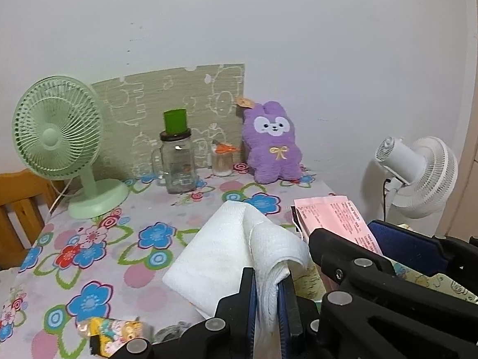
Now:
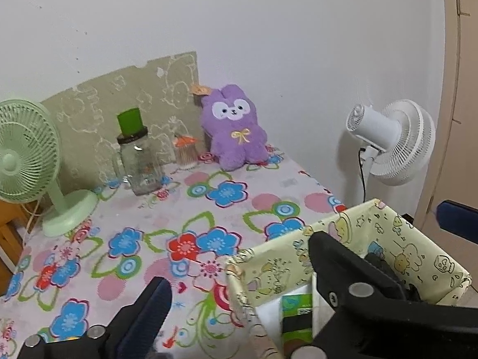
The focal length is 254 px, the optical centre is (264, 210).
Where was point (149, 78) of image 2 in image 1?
[197, 83]
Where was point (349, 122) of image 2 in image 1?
[379, 153]
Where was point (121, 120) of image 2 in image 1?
[167, 117]
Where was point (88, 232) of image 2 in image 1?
[117, 220]
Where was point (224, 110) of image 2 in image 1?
[266, 125]
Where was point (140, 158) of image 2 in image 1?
[179, 158]
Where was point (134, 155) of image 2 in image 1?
[173, 154]
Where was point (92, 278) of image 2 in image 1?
[119, 264]
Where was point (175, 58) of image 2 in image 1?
[224, 68]
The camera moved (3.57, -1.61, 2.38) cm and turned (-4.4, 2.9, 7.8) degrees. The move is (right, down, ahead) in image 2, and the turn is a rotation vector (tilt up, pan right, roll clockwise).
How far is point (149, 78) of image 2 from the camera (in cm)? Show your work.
Match in image 1: (197, 83)
Lens distortion: too large to triangulate
Depth by eye ~ 51.9 cm
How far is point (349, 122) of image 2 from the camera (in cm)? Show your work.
Match in image 1: (379, 153)
Lens distortion: too large to triangulate
Depth by eye ~ 70.9 cm
